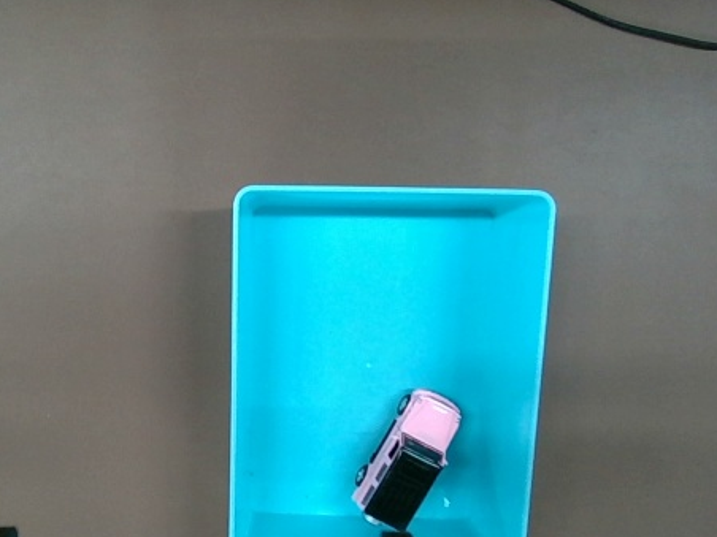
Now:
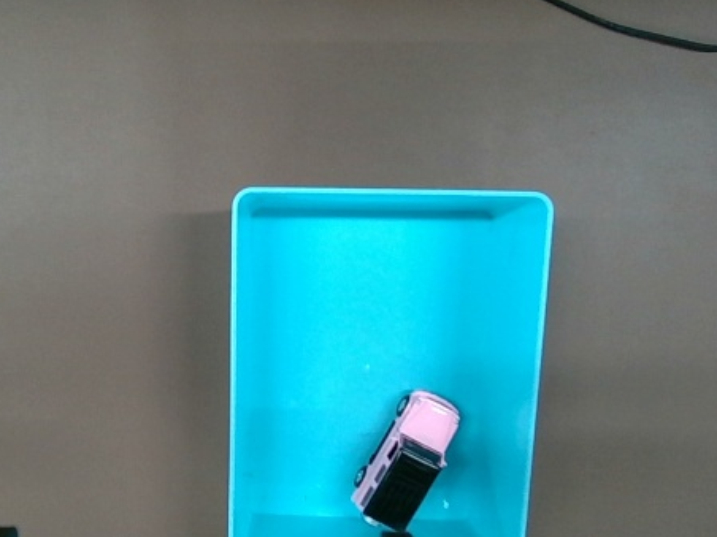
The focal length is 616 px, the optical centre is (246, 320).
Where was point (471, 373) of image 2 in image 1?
[473, 371]
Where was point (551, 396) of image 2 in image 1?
[552, 395]
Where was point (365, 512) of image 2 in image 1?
[366, 511]
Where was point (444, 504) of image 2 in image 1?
[445, 503]
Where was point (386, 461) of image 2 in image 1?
[387, 460]
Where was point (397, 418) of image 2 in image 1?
[398, 417]
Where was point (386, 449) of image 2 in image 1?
[387, 447]
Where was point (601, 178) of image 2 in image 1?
[604, 176]
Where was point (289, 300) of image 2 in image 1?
[290, 298]
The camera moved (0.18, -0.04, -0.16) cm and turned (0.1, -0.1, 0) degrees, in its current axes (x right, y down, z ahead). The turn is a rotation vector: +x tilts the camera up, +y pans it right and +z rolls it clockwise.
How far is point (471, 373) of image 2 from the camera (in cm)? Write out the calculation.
In image 1: (473, 371)
Lens distortion: small
Without the rotation = (473, 371) rotated by (-0.1, 0.1, 0) degrees = (474, 372)
Disparity in x = 474 - 471 = 3 px, too small to triangulate
Depth by eye ≈ 57.6 cm
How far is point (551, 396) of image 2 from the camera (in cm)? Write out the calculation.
In image 1: (552, 395)
Lens distortion: small
Without the rotation = (552, 395) rotated by (-0.1, 0.1, 0) degrees = (553, 396)
Disparity in x = 553 - 551 = 2 px, too small to triangulate
Depth by eye ≈ 57.4 cm
